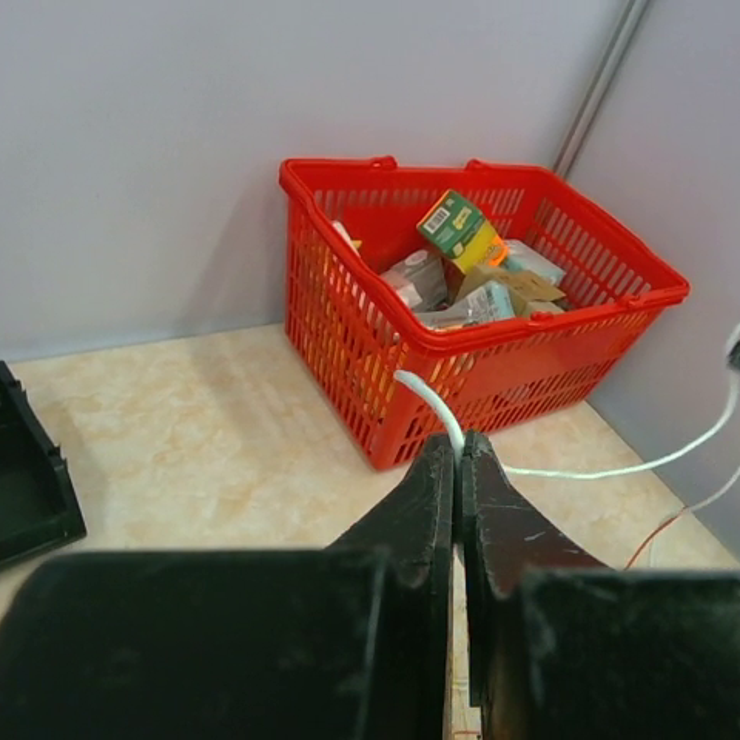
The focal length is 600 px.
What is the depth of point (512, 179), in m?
0.888
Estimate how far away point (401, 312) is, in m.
0.530
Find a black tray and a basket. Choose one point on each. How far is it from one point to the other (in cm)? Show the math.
Black tray: at (19, 512), depth ≈ 52.9 cm
Basket: at (501, 373), depth ≈ 66.3 cm
Difference in the image plane ≈ 45.5 cm
Depth difference = 66.3 - 52.9 = 13.4 cm
Straight-line distance = sqrt(difference in the image plane^2 + depth difference^2) = sqrt(45.5^2 + 13.4^2) = 47.4 cm
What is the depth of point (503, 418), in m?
0.789
